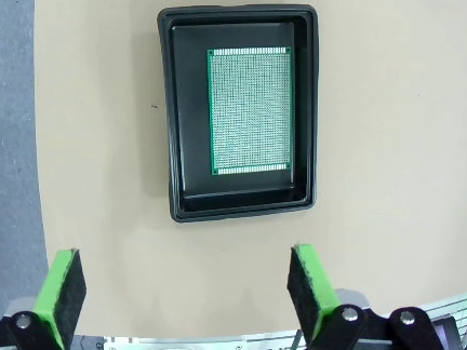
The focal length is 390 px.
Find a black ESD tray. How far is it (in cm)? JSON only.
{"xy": [191, 30], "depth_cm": 33.8}
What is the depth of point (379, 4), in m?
0.35
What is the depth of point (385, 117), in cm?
37.6
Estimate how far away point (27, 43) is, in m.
1.13
